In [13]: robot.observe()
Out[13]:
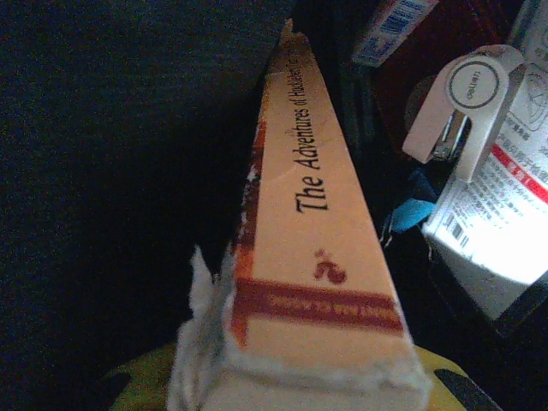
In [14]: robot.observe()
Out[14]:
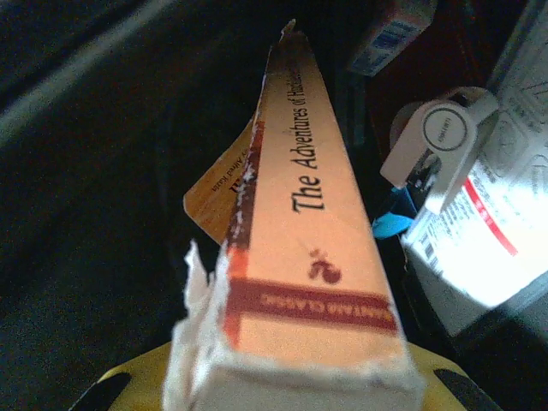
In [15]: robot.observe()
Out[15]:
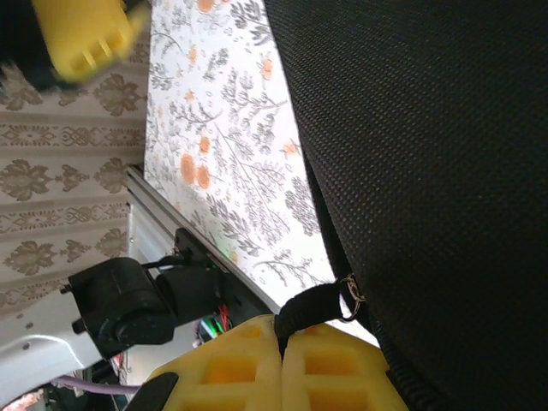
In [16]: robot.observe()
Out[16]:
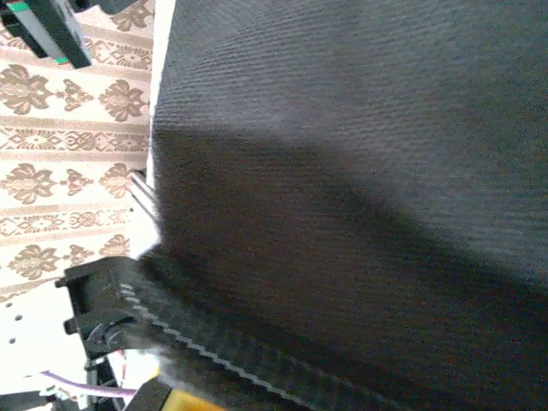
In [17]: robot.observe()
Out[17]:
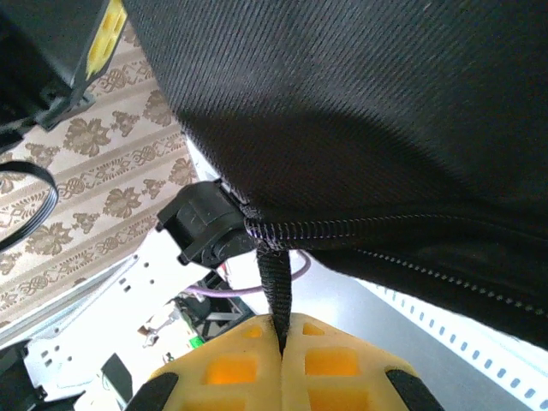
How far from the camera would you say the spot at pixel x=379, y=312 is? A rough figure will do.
about 41 centimeters
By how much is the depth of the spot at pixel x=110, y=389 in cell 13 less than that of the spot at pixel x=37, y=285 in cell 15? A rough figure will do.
53 centimeters
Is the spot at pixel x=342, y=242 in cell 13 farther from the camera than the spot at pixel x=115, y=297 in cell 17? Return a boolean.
false
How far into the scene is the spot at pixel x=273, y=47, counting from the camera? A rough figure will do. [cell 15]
about 29 centimeters
